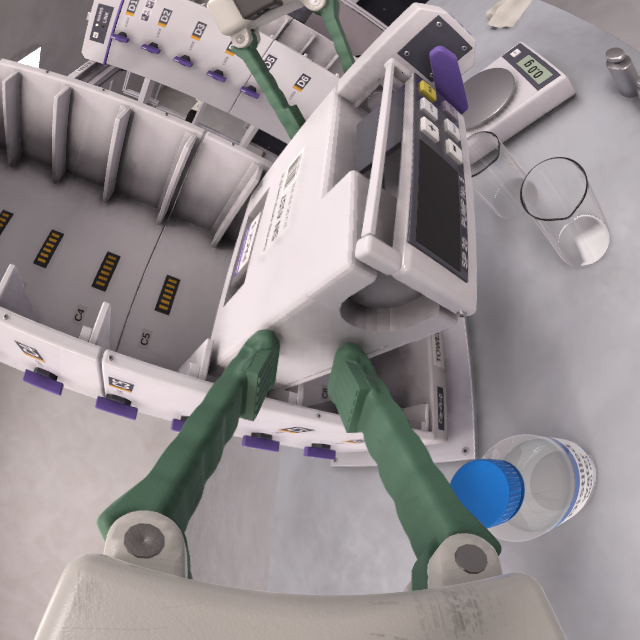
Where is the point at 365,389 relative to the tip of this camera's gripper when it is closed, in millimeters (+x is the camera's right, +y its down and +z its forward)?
(27, 6, -37)

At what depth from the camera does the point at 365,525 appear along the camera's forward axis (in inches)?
15.63

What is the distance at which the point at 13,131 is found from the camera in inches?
8.85

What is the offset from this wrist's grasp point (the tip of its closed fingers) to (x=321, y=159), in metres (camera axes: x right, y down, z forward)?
(0.009, -0.117, 0.003)

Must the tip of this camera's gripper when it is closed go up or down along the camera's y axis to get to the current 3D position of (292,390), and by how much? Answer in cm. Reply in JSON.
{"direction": "down", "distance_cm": 3.2}

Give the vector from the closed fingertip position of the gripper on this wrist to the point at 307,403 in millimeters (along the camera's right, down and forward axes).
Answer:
(-8, 81, 234)

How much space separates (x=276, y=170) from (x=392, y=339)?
19.8 centimetres

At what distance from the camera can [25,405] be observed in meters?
3.085

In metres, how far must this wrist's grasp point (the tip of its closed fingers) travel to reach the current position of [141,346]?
0.227

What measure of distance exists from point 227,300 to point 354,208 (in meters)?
0.166

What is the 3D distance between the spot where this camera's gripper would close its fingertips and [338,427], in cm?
10.9

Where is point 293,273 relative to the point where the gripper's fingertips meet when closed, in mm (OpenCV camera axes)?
(-4, -45, -23)

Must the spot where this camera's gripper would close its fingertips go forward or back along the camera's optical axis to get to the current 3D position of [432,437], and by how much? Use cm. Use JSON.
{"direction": "forward", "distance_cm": 14.3}

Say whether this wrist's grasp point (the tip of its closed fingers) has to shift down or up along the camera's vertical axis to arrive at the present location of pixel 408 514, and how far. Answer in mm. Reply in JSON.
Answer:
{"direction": "down", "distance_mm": 39}

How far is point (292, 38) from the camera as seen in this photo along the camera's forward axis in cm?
61.7

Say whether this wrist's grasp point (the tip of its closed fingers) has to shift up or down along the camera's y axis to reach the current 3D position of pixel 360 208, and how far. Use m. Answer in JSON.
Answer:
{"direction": "up", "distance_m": 0.069}

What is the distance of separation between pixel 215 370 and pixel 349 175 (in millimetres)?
168

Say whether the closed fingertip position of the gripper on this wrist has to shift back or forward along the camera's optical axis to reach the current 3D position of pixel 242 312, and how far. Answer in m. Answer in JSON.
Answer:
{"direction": "forward", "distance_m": 0.029}

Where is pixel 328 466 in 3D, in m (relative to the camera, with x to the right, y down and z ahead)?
(0.014, 0.241, 0.512)

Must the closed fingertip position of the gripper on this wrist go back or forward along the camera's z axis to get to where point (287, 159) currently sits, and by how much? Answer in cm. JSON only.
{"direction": "forward", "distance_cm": 8.1}
